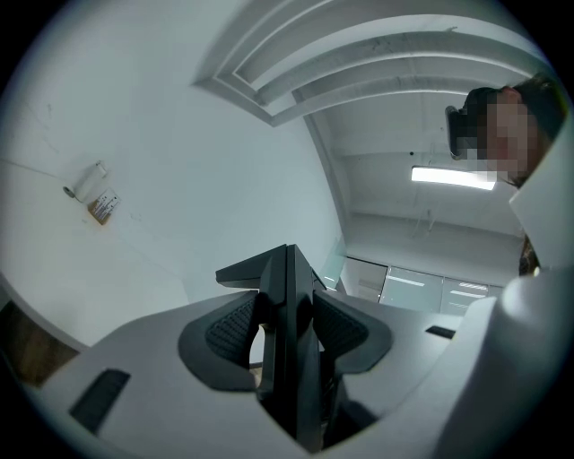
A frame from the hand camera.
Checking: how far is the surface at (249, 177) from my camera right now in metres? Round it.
Approximately 1.0 m.
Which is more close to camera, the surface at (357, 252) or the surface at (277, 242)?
The surface at (277, 242).
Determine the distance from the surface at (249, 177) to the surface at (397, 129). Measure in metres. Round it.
Approximately 2.2 m.
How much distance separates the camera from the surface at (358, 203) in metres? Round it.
Approximately 2.8 m.
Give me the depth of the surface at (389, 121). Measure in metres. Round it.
Approximately 1.4 m.
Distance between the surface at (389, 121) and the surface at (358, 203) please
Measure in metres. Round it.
Approximately 1.8 m.
